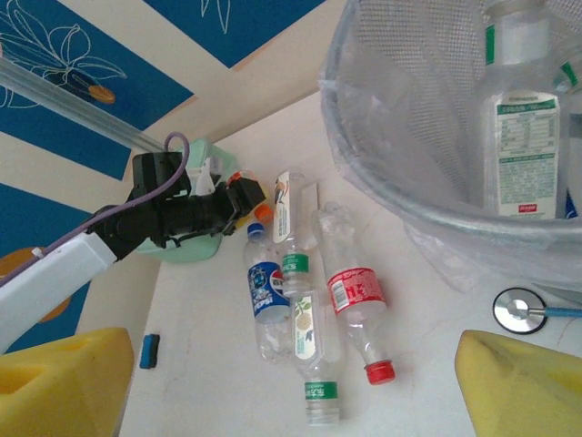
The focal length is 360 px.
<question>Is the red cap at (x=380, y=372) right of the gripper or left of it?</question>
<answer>Looks like right.</answer>
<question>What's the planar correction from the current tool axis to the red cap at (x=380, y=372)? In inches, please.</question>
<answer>You'd move 3.8 in to the right and 9.8 in down.</answer>
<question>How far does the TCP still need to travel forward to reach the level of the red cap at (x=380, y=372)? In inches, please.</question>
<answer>About 7.9 in along the axis.</answer>
